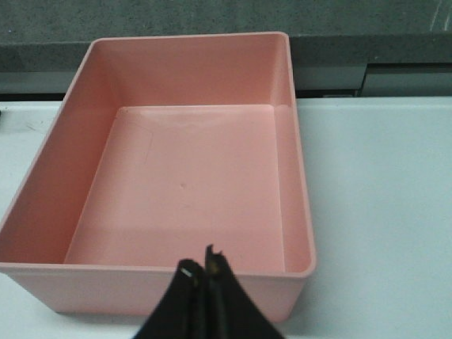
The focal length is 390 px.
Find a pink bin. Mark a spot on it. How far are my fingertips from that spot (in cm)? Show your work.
Where the fingertips would meet: at (206, 288), depth ≈ 11.7 cm
Pink bin: at (169, 156), depth ≈ 48.0 cm
Forward = object depth - fingertip depth = 48.0 - 11.7 = 36.3 cm
Right of the fingertips ≈ -3.5 cm
Down from the fingertips ≈ -6.2 cm
Straight-line distance = sqrt(forward^2 + right^2 + down^2) = sqrt(36.3^2 + (-3.5)^2 + (-6.2)^2) = 37.0 cm
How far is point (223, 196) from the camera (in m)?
0.43
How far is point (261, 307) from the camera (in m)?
0.31
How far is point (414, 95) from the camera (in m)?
0.53
